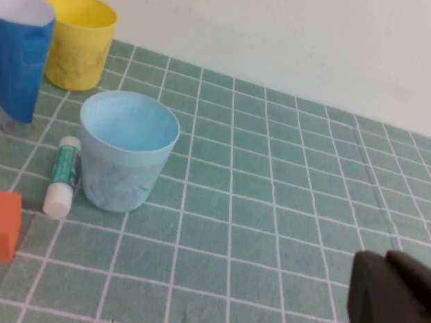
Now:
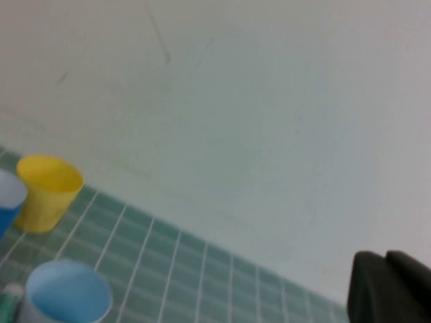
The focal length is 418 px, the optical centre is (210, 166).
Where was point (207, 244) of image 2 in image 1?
[265, 89]
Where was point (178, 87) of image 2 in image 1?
out of view
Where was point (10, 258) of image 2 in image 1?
[59, 118]
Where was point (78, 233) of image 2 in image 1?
[126, 88]
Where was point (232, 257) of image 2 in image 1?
[296, 100]
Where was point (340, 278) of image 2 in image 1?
[421, 107]
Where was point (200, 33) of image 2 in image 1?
out of view
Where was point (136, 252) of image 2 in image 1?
[192, 102]
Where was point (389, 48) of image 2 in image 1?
out of view
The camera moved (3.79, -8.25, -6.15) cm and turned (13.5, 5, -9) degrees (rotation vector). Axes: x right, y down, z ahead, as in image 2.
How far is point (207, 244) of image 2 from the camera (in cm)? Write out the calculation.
Match in image 1: (265, 89)
Lens distortion: small
Corrected for the turn = (265, 89) rotated by (-13.5, -5, 9) degrees = (231, 195)
Shift in y = 195 - 244 = -49 px
Pixels from centre = 195 - 166 = 29 px
Depth = (focal length * move down - pixels from centre * move ahead) / shift = (418 * (-8.25) - 29 * (-6.15)) / (-49) = (-3448.5 - (-178.35)) / (-49) = -3270.15 / (-49) = 66.7 cm
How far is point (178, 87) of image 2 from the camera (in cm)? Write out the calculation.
Match in image 1: out of view, so can't triangulate
Estimated depth ~ 57.7 cm
